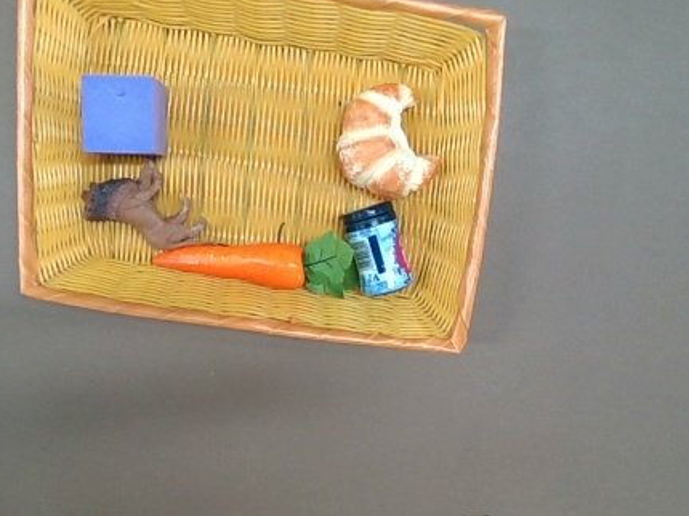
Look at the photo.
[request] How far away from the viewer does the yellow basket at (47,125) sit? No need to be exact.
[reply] 53 cm or so.
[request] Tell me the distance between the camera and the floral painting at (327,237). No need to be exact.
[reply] I can't find the floral painting in this picture.
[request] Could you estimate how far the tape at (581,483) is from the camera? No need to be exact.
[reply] No tape in view, so I can't say.
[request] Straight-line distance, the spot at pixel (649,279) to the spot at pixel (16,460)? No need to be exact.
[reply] My estimate is 65 cm.
